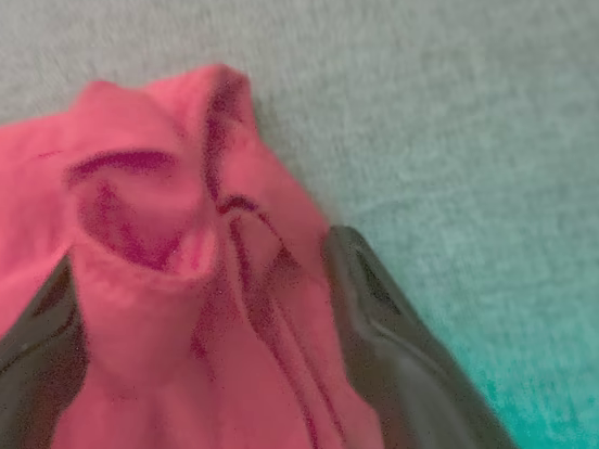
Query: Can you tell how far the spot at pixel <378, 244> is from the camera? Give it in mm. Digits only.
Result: 101
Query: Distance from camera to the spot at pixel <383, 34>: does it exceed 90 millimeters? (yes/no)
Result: yes
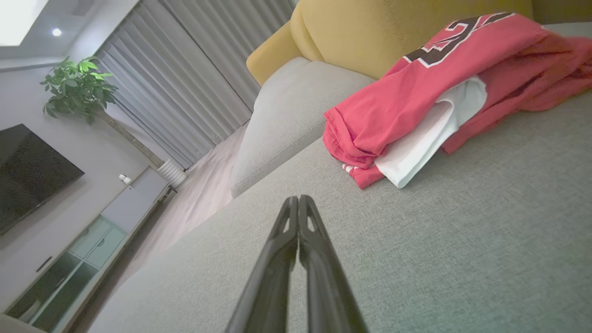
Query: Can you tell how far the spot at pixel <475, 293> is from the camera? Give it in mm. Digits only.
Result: 131
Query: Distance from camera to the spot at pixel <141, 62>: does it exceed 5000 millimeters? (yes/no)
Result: no
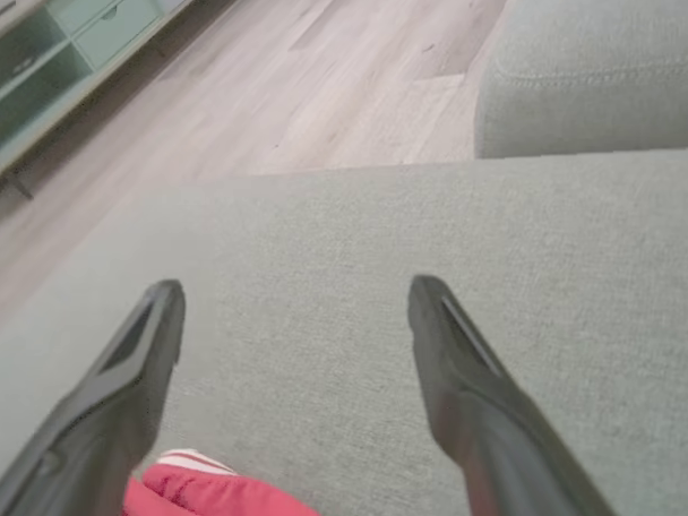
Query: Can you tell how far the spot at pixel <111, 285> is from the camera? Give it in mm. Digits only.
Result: 497
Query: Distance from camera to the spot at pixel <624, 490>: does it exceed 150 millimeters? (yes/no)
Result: yes
